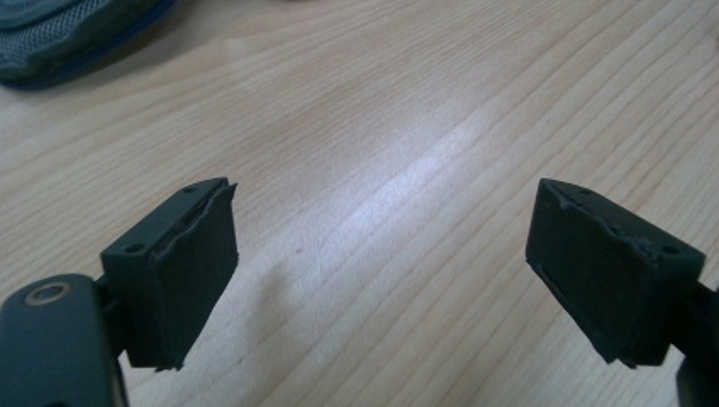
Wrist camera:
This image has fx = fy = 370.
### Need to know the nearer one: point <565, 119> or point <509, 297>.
point <509, 297>

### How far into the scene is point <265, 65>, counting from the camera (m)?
about 0.167 metres

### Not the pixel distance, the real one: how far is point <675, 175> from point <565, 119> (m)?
about 0.049 metres

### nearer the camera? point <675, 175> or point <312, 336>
point <312, 336>

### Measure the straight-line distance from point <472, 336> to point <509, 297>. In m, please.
about 0.020 metres

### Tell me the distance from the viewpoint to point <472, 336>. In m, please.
about 0.123 metres

